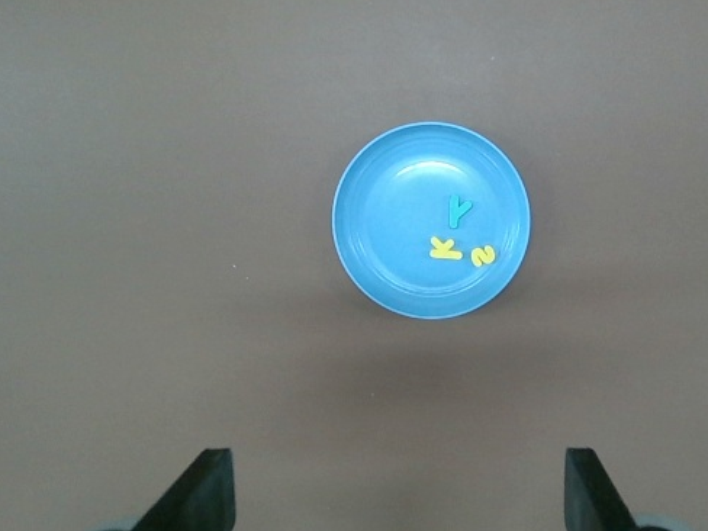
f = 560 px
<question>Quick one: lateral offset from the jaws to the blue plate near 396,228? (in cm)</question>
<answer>left: 3 centimetres</answer>
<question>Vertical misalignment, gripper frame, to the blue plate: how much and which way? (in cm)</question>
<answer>up: 5 centimetres</answer>
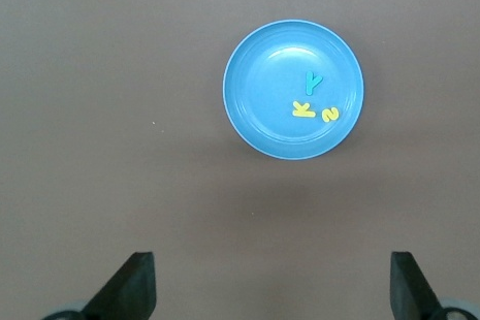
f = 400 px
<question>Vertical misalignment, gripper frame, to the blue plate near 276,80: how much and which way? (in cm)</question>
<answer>up: 7 centimetres</answer>
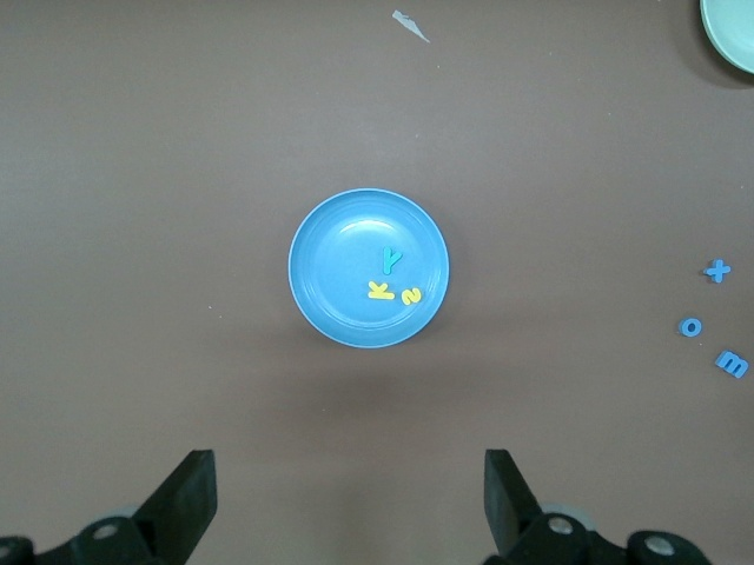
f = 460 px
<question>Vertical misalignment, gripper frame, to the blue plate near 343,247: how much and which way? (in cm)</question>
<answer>up: 8 centimetres</answer>
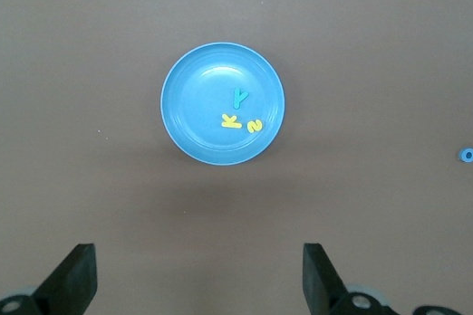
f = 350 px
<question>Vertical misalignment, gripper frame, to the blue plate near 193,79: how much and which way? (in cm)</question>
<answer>up: 9 centimetres</answer>
